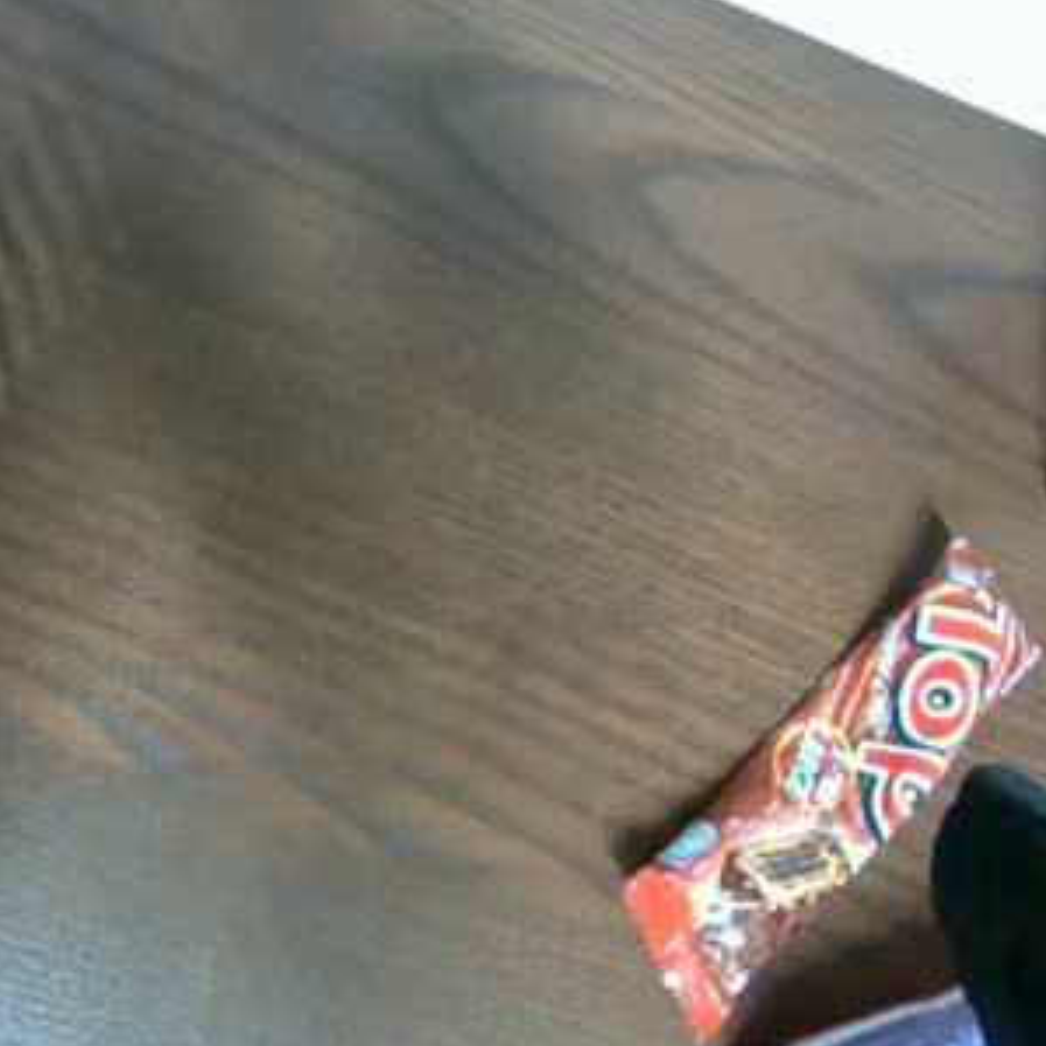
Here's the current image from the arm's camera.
longest extent of the orange-edged packet: 16.0 cm
the orange-edged packet camera distance: 34.6 cm
